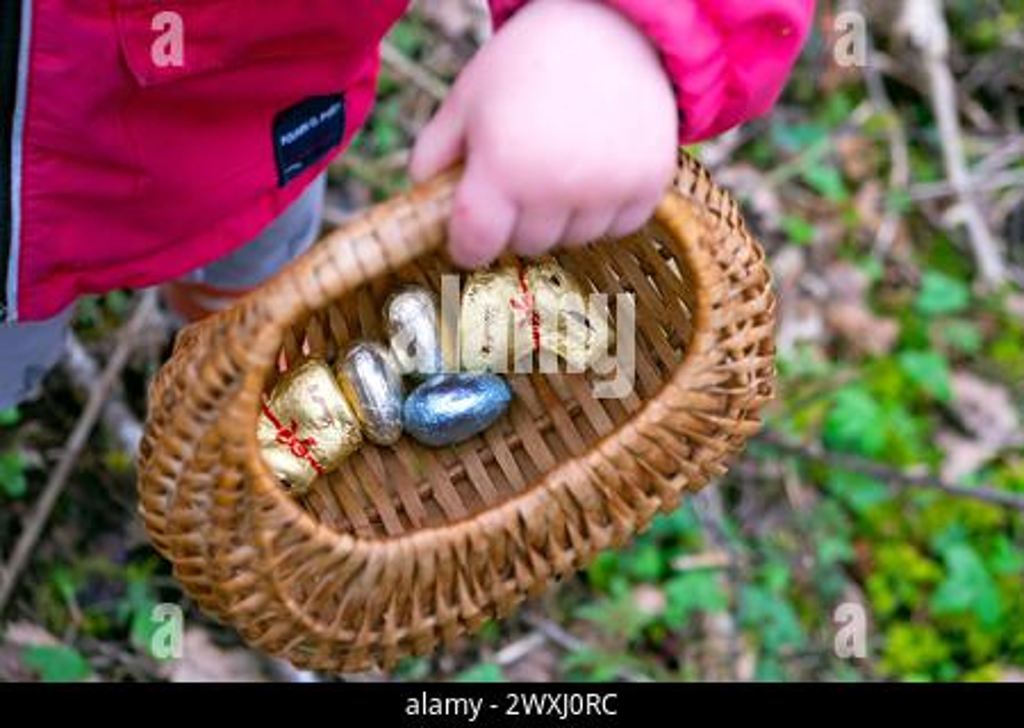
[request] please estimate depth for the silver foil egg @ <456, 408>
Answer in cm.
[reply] about 71.1 cm
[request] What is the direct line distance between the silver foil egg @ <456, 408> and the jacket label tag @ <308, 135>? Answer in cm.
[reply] about 11.1 cm
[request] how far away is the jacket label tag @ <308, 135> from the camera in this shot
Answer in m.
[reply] about 0.697 m
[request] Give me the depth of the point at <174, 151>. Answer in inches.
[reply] about 25.9 in
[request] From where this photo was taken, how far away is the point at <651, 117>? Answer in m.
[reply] about 0.563 m
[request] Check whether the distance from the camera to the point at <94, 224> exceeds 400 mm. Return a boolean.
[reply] true
